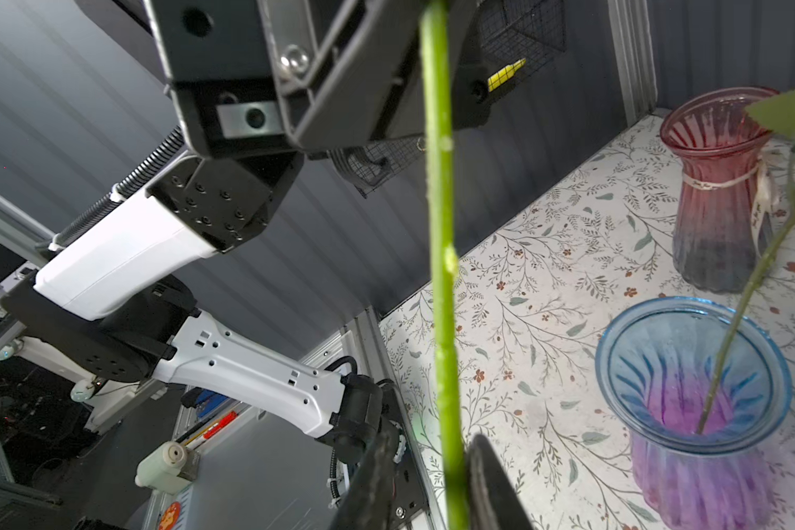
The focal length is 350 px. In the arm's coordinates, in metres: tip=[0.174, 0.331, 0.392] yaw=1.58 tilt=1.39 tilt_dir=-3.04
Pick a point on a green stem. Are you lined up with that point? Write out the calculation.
Green stem: pixel (434, 19)
Spot straight below the gripper: below the image
Offset right in the image ≈ 0.043 m
Offset up in the image ≈ 0.033 m
Image right, in the arm's axes = (cos(yaw), sin(yaw)) = (cos(1.58), sin(1.58)) = (-0.009, 1.000)
Image up, in the arm's axes = (-sin(yaw), cos(yaw)) = (-1.000, -0.009)
Move = offset right · image right + offset up · image up = 0.043 · (-0.009, 1.000) + 0.033 · (-1.000, -0.009) = (-0.033, 0.043) m
Goal = tip + move = (0.174, 0.331) + (-0.033, 0.043) = (0.141, 0.374) m
Length of the move = √((-0.033)² + 0.043²) = 0.054 m
Lined up (within 0.02 m)? 0.054 ≥ 0.02, so no
